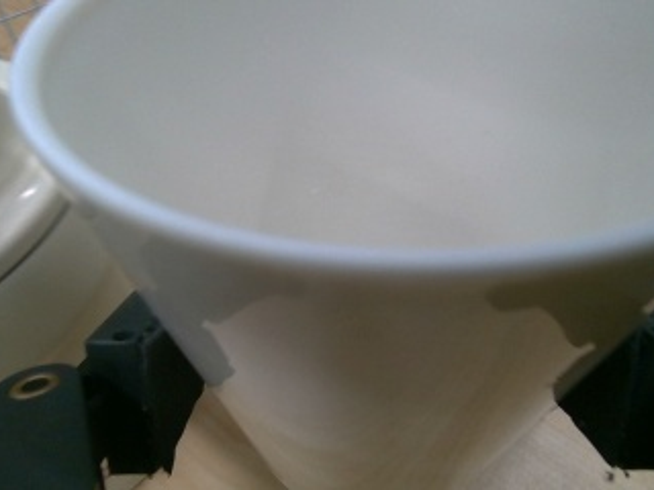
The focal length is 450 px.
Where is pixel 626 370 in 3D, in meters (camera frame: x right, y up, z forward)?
(0.047, -0.020, 0.069)

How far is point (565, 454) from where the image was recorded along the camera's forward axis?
0.613ft

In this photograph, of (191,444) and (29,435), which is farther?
(191,444)

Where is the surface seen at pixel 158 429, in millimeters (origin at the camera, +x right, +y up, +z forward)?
(-27, -29, 71)

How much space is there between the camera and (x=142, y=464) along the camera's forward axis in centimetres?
7.1

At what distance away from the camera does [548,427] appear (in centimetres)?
19.4

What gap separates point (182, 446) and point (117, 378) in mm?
135

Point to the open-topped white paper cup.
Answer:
[387, 307]

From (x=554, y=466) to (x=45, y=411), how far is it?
0.640 ft

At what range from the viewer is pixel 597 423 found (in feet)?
0.251

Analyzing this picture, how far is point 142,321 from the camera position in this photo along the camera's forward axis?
0.241 ft

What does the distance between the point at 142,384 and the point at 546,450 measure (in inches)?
7.21

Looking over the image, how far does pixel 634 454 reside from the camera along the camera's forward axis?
0.073 metres

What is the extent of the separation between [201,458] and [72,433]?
0.144 m

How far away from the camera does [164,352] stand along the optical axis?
72 mm

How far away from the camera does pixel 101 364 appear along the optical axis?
6.8 cm

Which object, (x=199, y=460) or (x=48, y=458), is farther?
(x=199, y=460)
